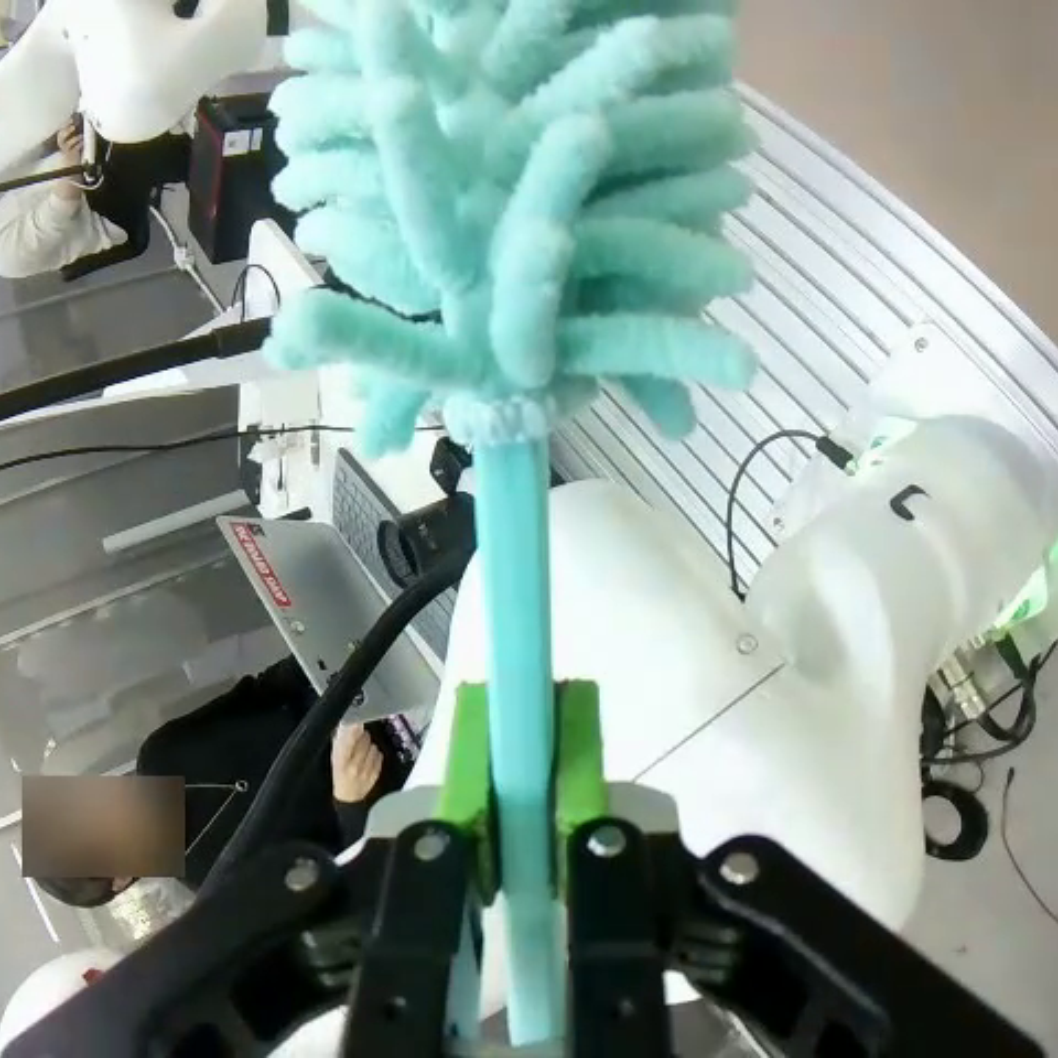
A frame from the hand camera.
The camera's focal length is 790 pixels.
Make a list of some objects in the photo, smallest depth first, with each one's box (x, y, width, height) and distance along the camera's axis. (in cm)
1. silver laptop: [218, 516, 221, 214]; 108.2 cm
2. black box: [187, 93, 108, 171]; 197.9 cm

